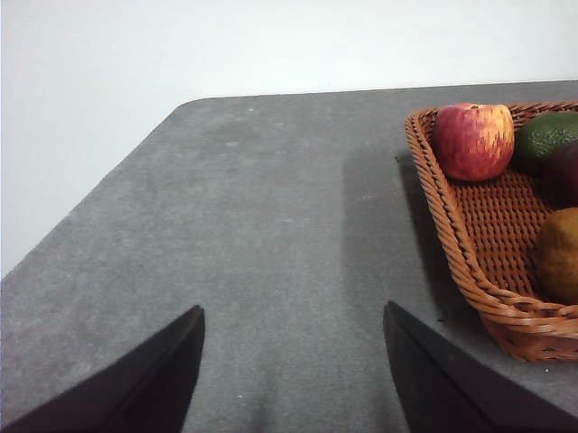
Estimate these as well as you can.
(1) Is the basket located at <452, 216> nearer the camera than the spot at <416, 231>, or is it the reverse? Reply in plain English.
Solution: Going with the basket located at <452, 216>.
(2) Could you work out the distance between the green fruit located at <545, 135> and the yellow-brown fruit located at <559, 254>? Reply in plain English.
Solution: Approximately 6.4 inches.
(3) how far away is the green fruit located at <545, 135> from the camera in this shot
Reply in plain English.
Solution: Estimated at 14.3 inches.
(4) In this photo, does the yellow-brown fruit located at <559, 254> lie less than 20 inches from the point the shot was taken from?
Solution: yes
(5) which is deeper the spot at <282, 309> or the spot at <325, 207>
Reply in plain English.
Solution: The spot at <325, 207> is further.
(6) Taking depth into account, what's the distance between the spot at <382, 367> and the basket located at <452, 216>? Reply in plain English.
Solution: Around 4.0 inches, point to point.
(7) Tell me whether the spot at <382, 367> is closer to the camera than the spot at <467, 60>.
Solution: yes
(8) Tell me how far into the scene the spot at <514, 297> sits, measured from the camera. Reply in plain English.
Solution: 7.7 inches, roughly.
